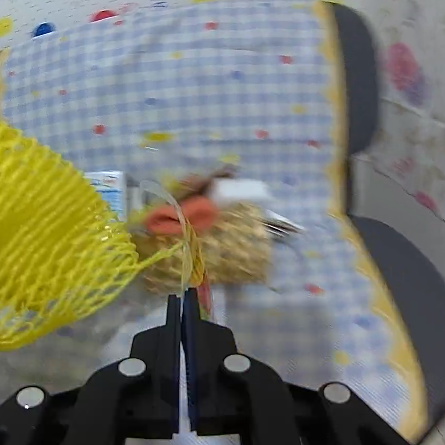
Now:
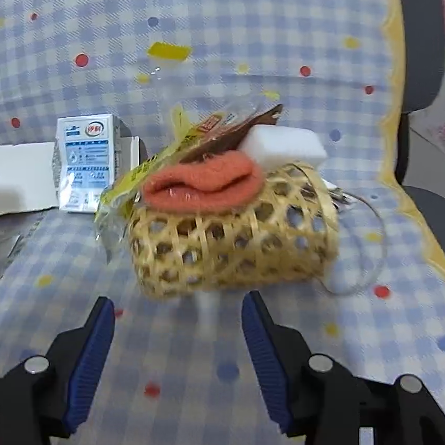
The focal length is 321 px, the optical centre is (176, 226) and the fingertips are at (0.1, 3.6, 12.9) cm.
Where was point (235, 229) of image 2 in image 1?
[200, 246]
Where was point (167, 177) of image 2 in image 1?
[160, 214]
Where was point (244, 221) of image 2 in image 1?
[206, 241]
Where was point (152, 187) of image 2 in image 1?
[151, 221]
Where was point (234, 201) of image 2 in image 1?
[198, 228]
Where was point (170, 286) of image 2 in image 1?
[163, 285]
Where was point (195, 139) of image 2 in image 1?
[180, 190]
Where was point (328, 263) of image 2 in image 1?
[269, 269]
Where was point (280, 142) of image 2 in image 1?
[232, 188]
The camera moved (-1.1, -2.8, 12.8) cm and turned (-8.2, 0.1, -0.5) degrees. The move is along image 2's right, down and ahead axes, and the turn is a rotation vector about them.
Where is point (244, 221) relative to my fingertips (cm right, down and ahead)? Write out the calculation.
Match in image 1: (206, 241)
Lens distortion: small
With the camera's turn undone = (206, 241) rotated by (8.2, -0.1, 0.5) degrees = (206, 195)
Disparity in x = 206 − 244 = -38 px
Pixels from centre = 206 − 176 = 30 px
Depth = (focal length × move right − pixels from centre × move ahead) ÷ disparity = (321 × (-1.1) − 30 × 12.8) ÷ (-38) = (-353.1 − 384) ÷ (-38) = -737.1 ÷ (-38) = 19.4 cm
Right of the camera = (x − centre x) × depth ÷ focal length = (244 − 176) × 19.4 ÷ 321 = 4.1 cm
Down from the camera = (y − centre y) × depth ÷ focal length = (221 − 226) × 19.4 ÷ 321 = -0.3 cm
From the fingertips = (right, down, depth) − fingertips = (4.1, -0.3, 19.4) − (0.1, 3.6, 12.9) = (4.0, -3.9, 6.5) cm
If I closed now, would that point be between the fingertips? no
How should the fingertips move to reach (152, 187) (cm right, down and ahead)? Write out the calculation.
Match in image 1: (151, 221)
Lens distortion: too large to triangulate
Depth by eye ≈ 19.7 cm
Right of the camera = (x − centre x) × depth ÷ focal length = (152 − 176) × 19.7 ÷ 321 = -1.5 cm
Down from the camera = (y − centre y) × depth ÷ focal length = (187 − 226) × 19.7 ÷ 321 = -2.4 cm
From the fingertips = (right, down, depth) − fingertips = (-1.5, -2.4, 19.7) − (0.1, 3.6, 12.9) = (-1.6, -6.0, 6.8) cm
If I closed now, would that point be between the fingertips? no
